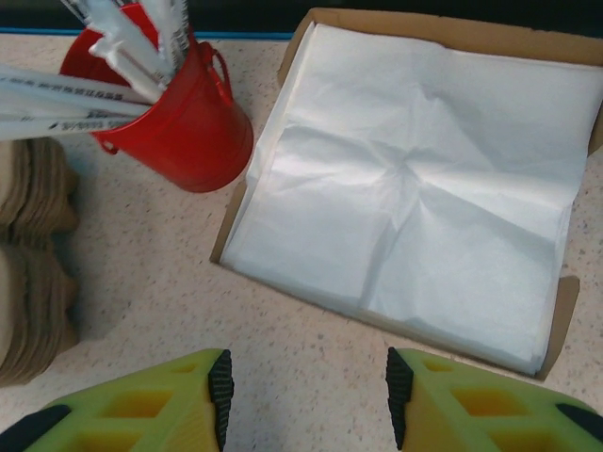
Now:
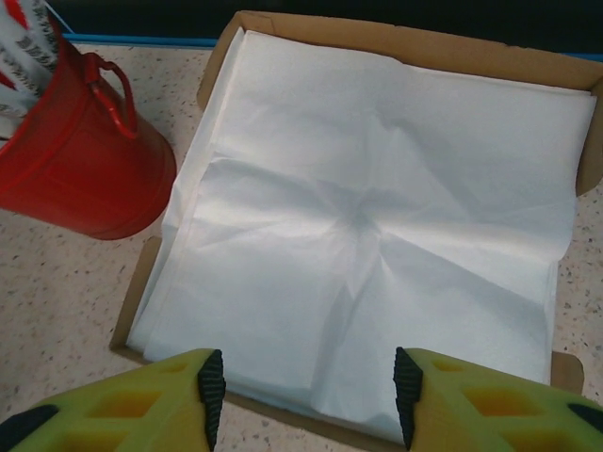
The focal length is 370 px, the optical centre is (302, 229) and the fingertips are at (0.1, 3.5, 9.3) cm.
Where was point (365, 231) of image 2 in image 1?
[407, 180]
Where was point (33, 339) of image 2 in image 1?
[141, 267]
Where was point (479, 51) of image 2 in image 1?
[509, 35]
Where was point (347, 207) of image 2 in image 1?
[394, 161]
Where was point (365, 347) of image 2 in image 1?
[404, 266]
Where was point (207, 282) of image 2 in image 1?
[281, 218]
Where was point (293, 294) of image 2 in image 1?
[348, 227]
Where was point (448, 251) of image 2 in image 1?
[476, 197]
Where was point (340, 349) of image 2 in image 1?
[384, 266]
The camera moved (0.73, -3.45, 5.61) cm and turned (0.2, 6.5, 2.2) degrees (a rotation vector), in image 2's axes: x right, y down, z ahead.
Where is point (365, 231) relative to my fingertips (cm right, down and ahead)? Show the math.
Match in image 1: (407, 180)
Lens distortion: small
Corrected for the turn = (407, 180) rotated by (-0.2, -6.5, -2.2) degrees = (361, 179)
Parallax in y = 179 - 231 = -52 px
Pixels from centre = 179 - 229 = -50 px
Depth = (focal length * move down - pixels from centre * move ahead) / parallax = (370 * (-3.45) - (-50) * 5.61) / (-52) = (-1276.5 - (-280.5)) / (-52) = -996 / (-52) = 19.2 cm
Right of the camera = (x - centre x) * depth / focal length = (365 - 302) * 19.2 / 370 = 3.3 cm
Down from the camera = (y - centre y) * depth / focal length = (231 - 229) * 19.2 / 370 = 0.1 cm
Offset = (right, down, depth) - fingertips = (3.3, 0.1, 19.2) - (0.1, 3.5, 9.3) = (3.2, -3.4, 9.9) cm
Would the fingertips close on that exact spot? no
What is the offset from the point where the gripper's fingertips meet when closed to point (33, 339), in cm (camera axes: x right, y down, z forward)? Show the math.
Match in image 1: (141, 267)
Lens distortion: small
Corrected for the turn = (141, 267) rotated by (-0.2, -6.5, -2.2) degrees = (90, 278)
Parallax in y = 278 - 339 = -61 px
Pixels from centre = 278 - 229 = 49 px
Depth = (focal length * move down - pixels from centre * move ahead) / parallax = (370 * (-3.45) - 49 * 5.61) / (-61) = (-1276.5 - 274.89) / (-61) = -1551.39 / (-61) = 25.4 cm
Right of the camera ≈ -18.8 cm
Down from the camera ≈ 7.6 cm
Offset = (right, down, depth) - fingertips = (-18.8, 7.6, 25.4) - (0.1, 3.5, 9.3) = (-18.9, 4.1, 16.1) cm
Would the fingertips close on that exact spot? no
